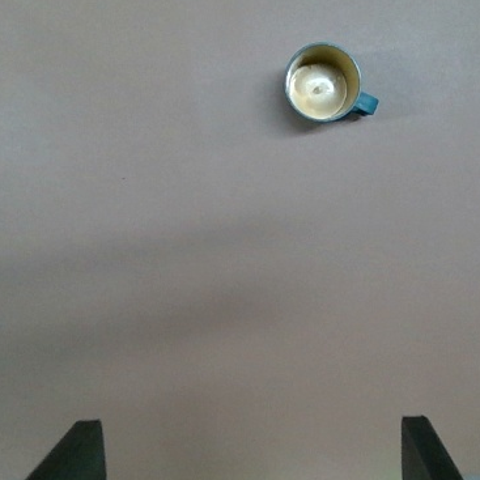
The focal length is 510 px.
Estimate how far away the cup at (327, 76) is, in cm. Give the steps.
True span ~ 9.2 cm
Endpoints: (322, 43), (335, 119)
Span in pixels = sqrt((335 - 322)**2 + (119 - 43)**2) = 77 px
Distance from the camera = focal length * true span / span in pixels = 510 * 9.2 / 77 = 60.9 cm
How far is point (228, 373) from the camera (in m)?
0.702
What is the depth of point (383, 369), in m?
0.699
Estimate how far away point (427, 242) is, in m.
0.663
